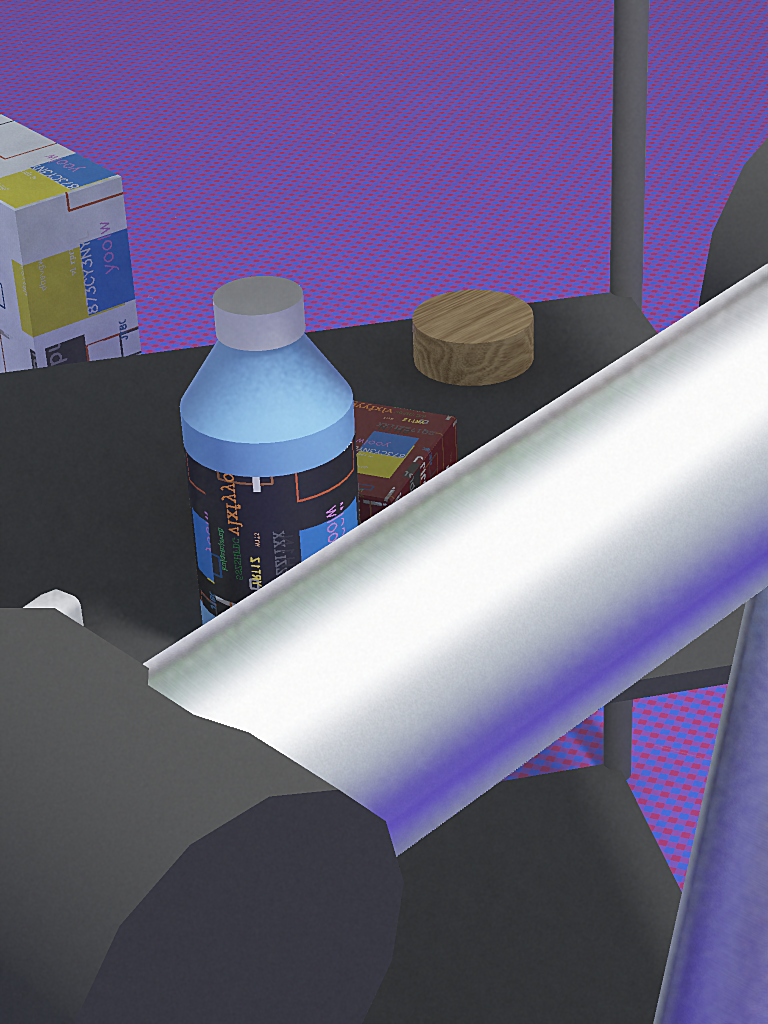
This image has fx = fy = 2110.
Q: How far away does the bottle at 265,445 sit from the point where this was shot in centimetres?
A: Approximately 69.7 cm
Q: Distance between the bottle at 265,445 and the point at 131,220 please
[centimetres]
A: Approximately 114.2 cm
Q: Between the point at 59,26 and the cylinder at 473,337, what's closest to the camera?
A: The cylinder at 473,337
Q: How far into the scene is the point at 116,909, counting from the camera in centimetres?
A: Approximately 36.9 cm
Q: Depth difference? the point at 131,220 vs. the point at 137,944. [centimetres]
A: Approximately 143.0 cm
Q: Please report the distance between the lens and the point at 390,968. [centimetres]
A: Approximately 100.8 cm
